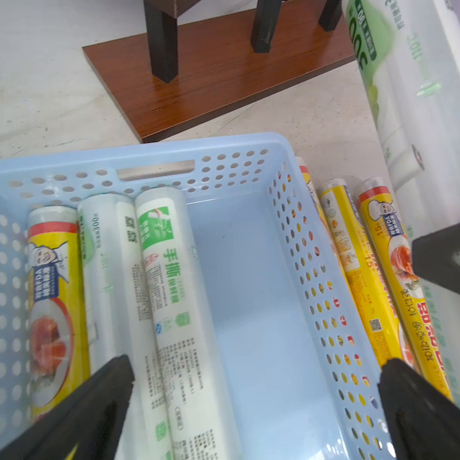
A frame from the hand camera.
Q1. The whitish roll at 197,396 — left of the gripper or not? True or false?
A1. true

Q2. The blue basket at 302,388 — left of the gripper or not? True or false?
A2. false

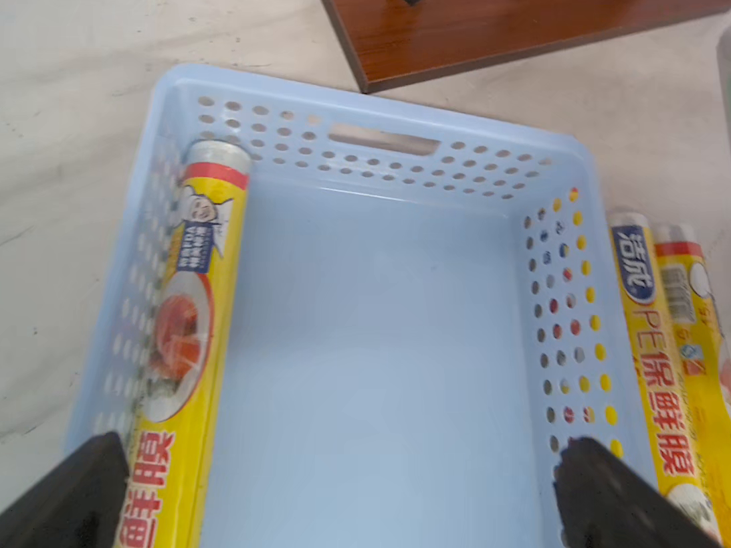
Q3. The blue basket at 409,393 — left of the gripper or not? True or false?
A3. false

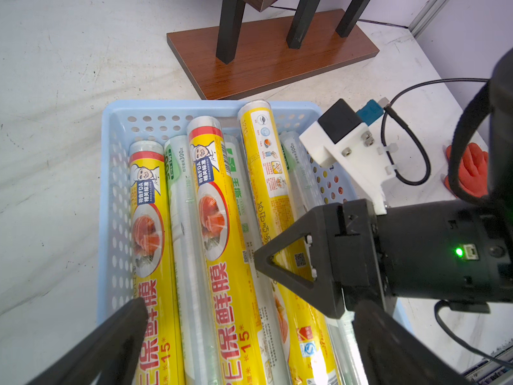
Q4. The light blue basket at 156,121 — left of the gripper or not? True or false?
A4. true

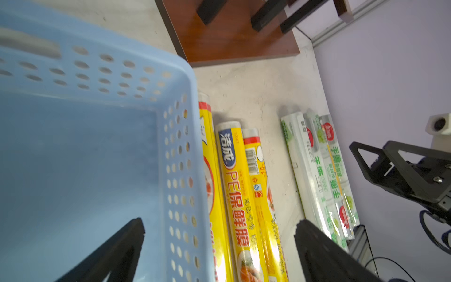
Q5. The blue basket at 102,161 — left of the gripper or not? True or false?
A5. true

